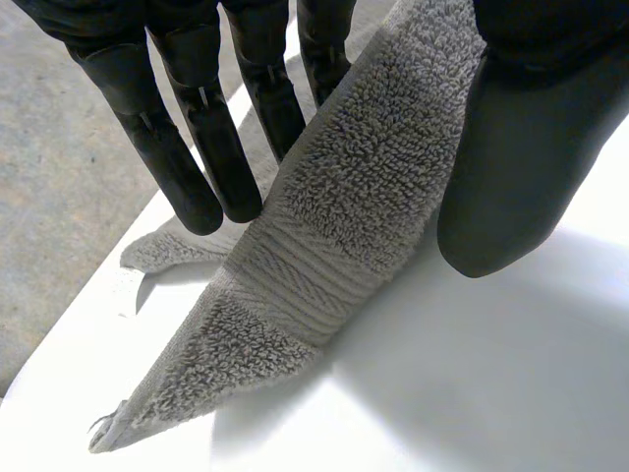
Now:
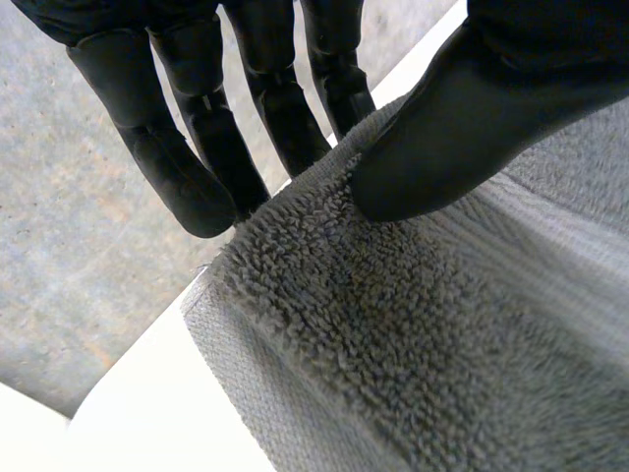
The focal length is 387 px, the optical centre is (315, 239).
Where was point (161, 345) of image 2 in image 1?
[79, 318]
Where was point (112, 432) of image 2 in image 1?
[35, 400]
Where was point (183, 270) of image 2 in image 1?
[97, 246]
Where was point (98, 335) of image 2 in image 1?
[18, 317]
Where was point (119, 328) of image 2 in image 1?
[39, 308]
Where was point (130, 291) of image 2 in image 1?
[44, 271]
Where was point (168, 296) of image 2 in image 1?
[85, 272]
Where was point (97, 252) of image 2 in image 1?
[1, 237]
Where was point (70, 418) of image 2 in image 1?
[3, 397]
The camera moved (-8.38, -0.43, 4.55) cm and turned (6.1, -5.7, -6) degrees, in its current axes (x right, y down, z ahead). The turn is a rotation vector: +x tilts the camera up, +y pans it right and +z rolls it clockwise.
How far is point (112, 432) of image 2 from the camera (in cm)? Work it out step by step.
Match in image 1: (35, 400)
Lens distortion: small
Without the rotation = (35, 400) rotated by (-6.1, 5.7, 6) degrees = (62, 410)
Disparity in x = 62 - 112 = -50 px
Pixels from centre = 62 - 315 = -253 px
Depth = (focal length · move right - pixels from centre · move ahead) / disparity = (387 · (-8.38) - (-253) · 4.55) / (-50) = (-3243.06 - (-1151.15)) / (-50) = -2091.91 / (-50) = 41.8 cm
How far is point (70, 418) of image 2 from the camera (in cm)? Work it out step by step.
Match in image 1: (3, 397)
Lens distortion: small
Without the rotation = (3, 397) rotated by (-6.1, 5.7, 6) degrees = (34, 402)
Disparity in x = 34 - 70 = -36 px
Pixels from centre = 34 - 315 = -281 px
Depth = (focal length · move right - pixels from centre · move ahead) / disparity = (387 · (-8.38) - (-281) · 4.55) / (-36) = (-3243.06 - (-1278.55)) / (-36) = -1964.51 / (-36) = 54.6 cm
